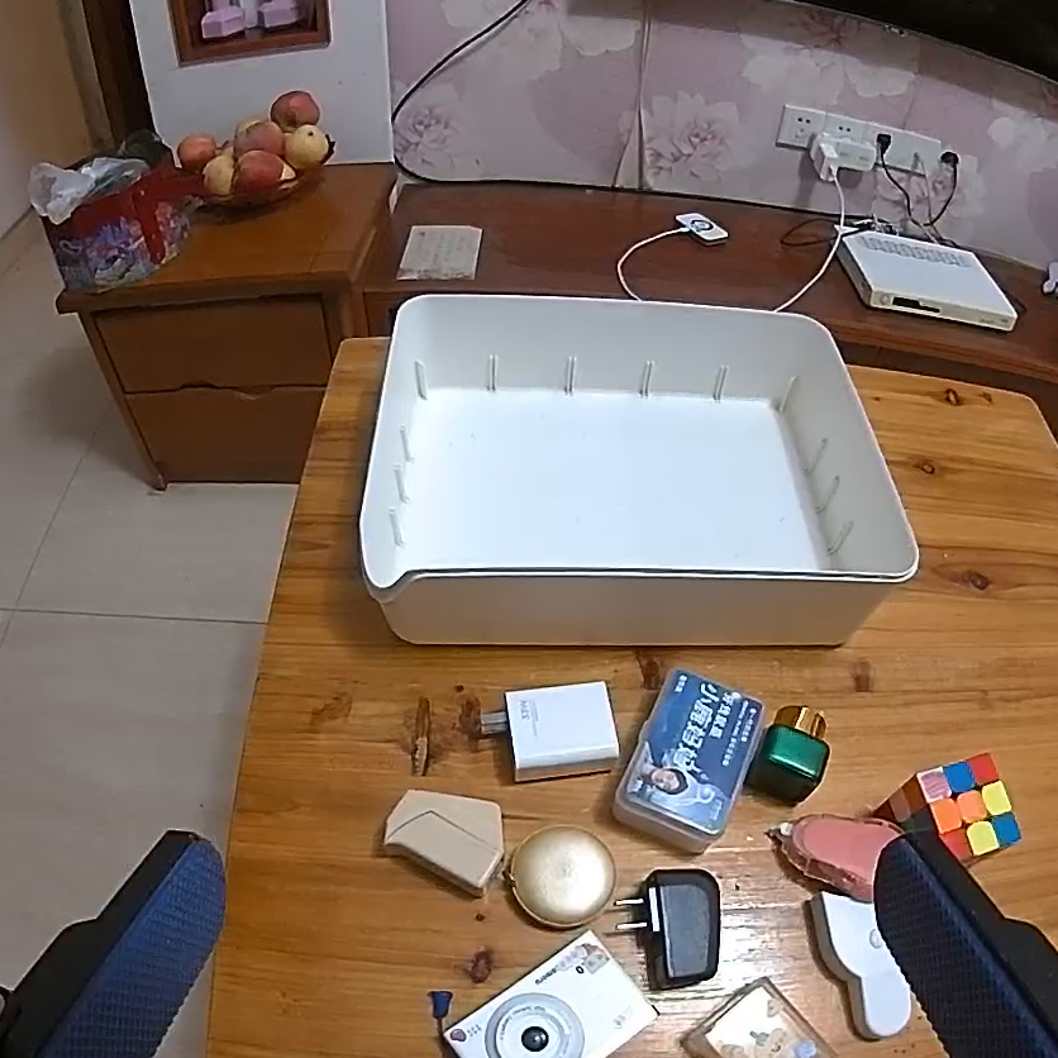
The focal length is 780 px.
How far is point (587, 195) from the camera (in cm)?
131.0
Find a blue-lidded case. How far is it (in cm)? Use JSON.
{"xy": [677, 789], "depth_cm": 37.4}
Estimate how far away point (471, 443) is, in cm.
53.6
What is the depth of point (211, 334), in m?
1.04
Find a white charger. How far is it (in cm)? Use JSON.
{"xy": [565, 732], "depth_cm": 39.4}
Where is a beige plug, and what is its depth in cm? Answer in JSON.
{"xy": [452, 834], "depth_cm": 36.5}
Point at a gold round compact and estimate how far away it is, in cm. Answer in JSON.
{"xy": [565, 875], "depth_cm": 36.2}
